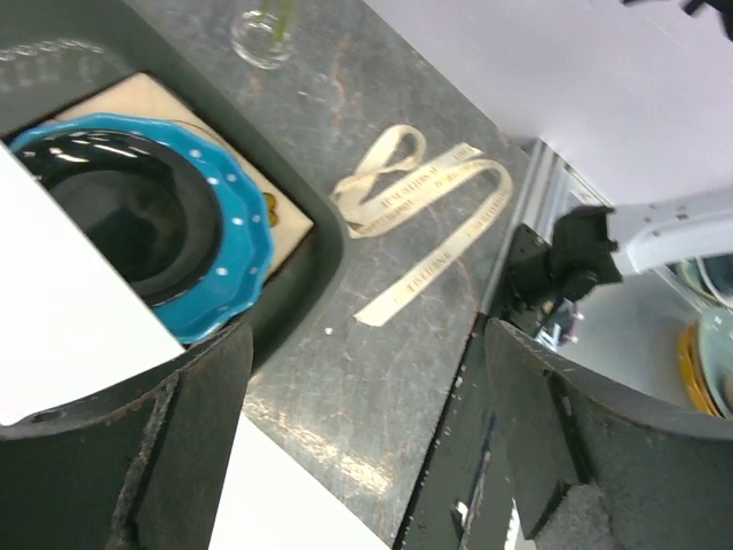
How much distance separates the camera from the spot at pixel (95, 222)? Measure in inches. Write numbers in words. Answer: Thirteen inches
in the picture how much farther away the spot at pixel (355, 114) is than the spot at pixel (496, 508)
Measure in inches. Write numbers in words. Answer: Four inches
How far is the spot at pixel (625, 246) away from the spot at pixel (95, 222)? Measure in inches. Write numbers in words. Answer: Nineteen inches
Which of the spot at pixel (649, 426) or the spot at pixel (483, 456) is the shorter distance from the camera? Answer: The spot at pixel (649, 426)
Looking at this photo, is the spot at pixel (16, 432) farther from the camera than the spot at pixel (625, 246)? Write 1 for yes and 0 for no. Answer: 0
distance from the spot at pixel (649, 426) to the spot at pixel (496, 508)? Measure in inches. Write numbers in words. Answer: Eighteen inches
